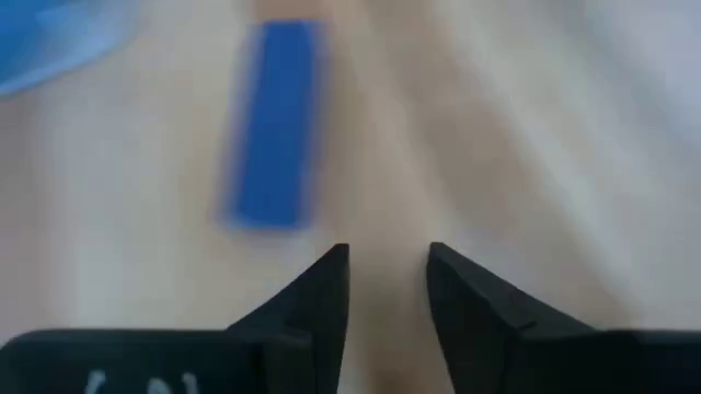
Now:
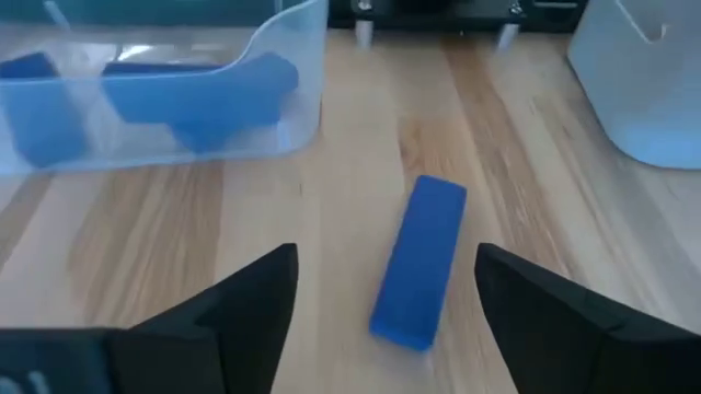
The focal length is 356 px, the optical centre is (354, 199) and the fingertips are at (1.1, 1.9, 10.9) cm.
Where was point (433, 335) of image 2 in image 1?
[306, 213]
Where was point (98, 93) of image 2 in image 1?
out of view
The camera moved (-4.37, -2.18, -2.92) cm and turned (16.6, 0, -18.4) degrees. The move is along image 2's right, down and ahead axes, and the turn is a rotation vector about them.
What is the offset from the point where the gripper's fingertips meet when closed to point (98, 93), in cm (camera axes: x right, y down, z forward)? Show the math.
In image 1: out of view, so can't triangulate
Depth by eye ~ 15.4 cm
Right of the camera ~ -11.3 cm
Down from the camera ~ -4.7 cm
From the fingertips = (right, down, depth) - fingertips = (-11.3, -4.7, 15.4) - (1.1, 1.9, 10.9) = (-12.4, -6.6, 4.5) cm
Would the fingertips close on that exact spot? no
